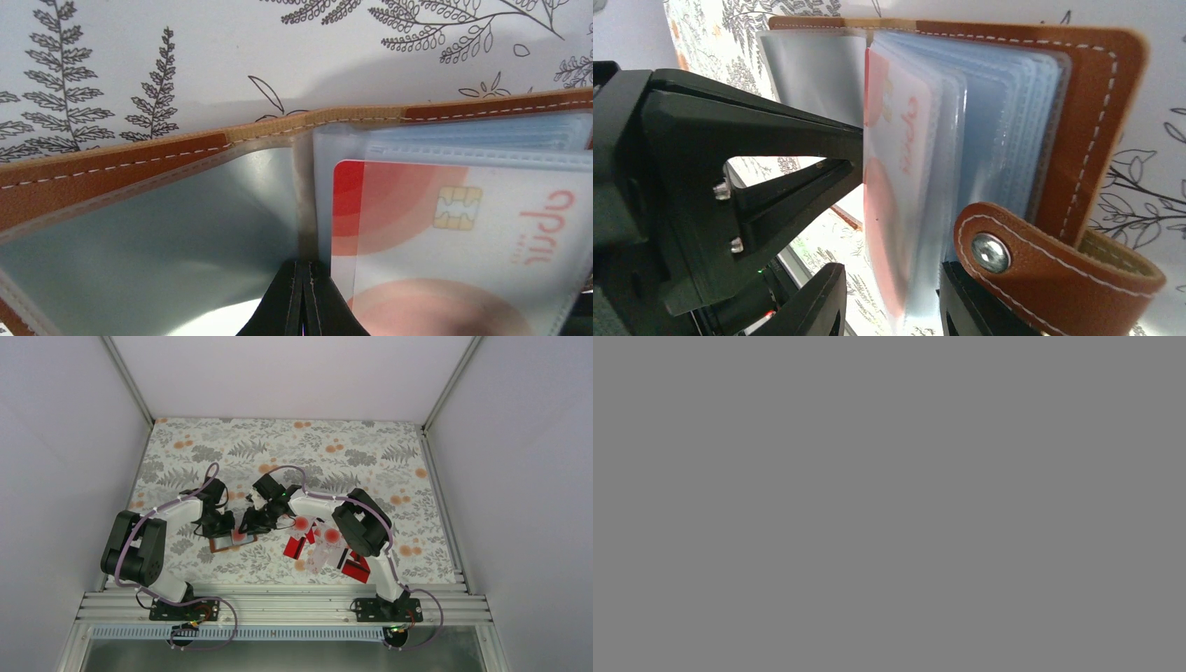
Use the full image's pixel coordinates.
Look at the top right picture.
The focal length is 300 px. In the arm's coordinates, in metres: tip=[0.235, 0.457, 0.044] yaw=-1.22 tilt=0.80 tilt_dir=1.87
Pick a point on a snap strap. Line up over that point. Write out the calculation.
Snap strap: pixel (1041, 259)
Where the gripper would land: (901, 274)
Offset right in the image ~ 0.039 m
Offset up in the image ~ 0.029 m
Image right, in the arm's axes = (cos(yaw), sin(yaw)) = (cos(-1.22), sin(-1.22)) = (0.344, -0.939)
Image up, in the arm's axes = (-sin(yaw), cos(yaw)) = (0.939, 0.344)
Move = offset right * image right + offset up * image up = 0.039 * (0.344, -0.939) + 0.029 * (0.939, 0.344) = (0.041, -0.027) m
Goal = tip + move = (0.235, 0.457) + (0.041, -0.027) = (0.276, 0.430) m
Distance to move = sqrt(0.041**2 + (-0.027)**2) = 0.049 m
Lined up before the move (within 0.02 m)? 0.049 >= 0.02, so no
